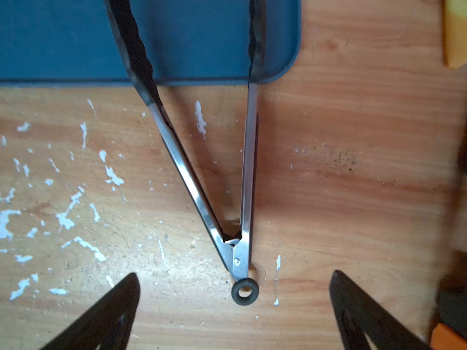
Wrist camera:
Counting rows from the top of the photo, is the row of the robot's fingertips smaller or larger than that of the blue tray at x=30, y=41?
Larger

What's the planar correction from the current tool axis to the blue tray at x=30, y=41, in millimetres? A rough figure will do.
Left 178 millimeters / up 105 millimeters

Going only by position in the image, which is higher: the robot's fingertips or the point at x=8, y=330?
The robot's fingertips

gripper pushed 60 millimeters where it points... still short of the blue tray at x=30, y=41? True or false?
True

